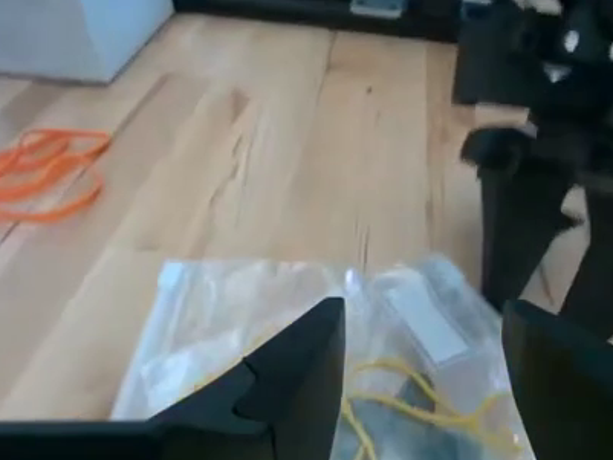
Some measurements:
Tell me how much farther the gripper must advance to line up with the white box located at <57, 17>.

27.9 cm.

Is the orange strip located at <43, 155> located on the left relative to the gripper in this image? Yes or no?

Yes.

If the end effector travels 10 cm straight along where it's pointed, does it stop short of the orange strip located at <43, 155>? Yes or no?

Yes.

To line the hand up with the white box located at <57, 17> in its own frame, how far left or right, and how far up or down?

Left 23.9 cm, up 8.3 cm.

